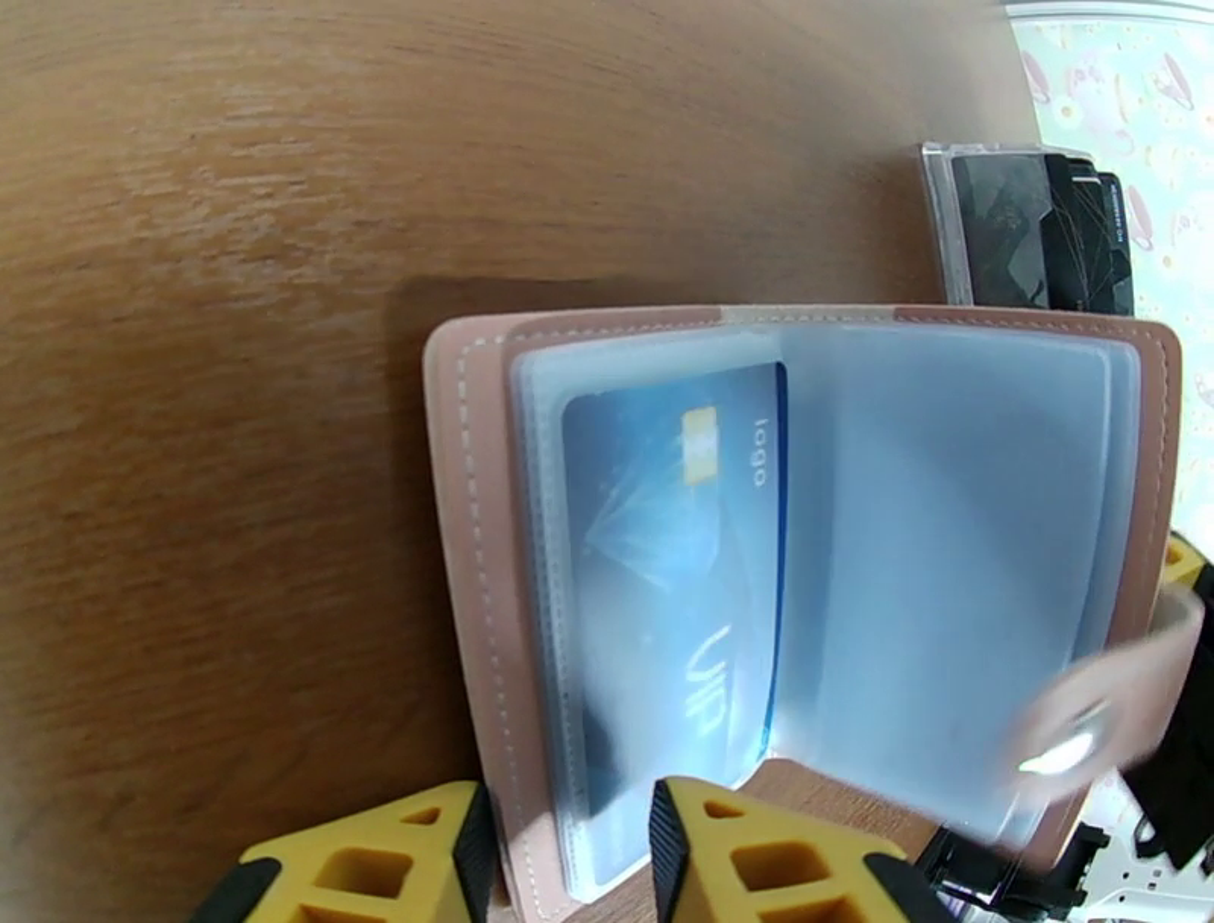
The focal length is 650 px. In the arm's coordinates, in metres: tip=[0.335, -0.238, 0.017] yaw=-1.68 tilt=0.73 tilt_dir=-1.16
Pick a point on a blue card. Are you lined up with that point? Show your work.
Blue card: at (666, 577)
Spot straight below the gripper: (596, 792)
Offset right in the picture ≈ 0.011 m
Offset up in the picture ≈ 0.033 m
Picture right, in the arm's axes = (cos(yaw), sin(yaw)) = (cos(-1.68), sin(-1.68)) = (-0.109, -0.994)
Picture up, in the arm's axes = (-sin(yaw), cos(yaw)) = (0.994, -0.109)
Move = offset right × picture right + offset up × picture up = 0.011 × (-0.109, -0.994) + 0.033 × (0.994, -0.109) = (0.032, -0.015) m
New position = tip + move = (0.335, -0.238) + (0.032, -0.015) = (0.367, -0.253) m
Distance to move = √(0.032² + (-0.015)²) = 0.035 m
Lined up (within 0.02 m)? 0.035 ≥ 0.02, so no
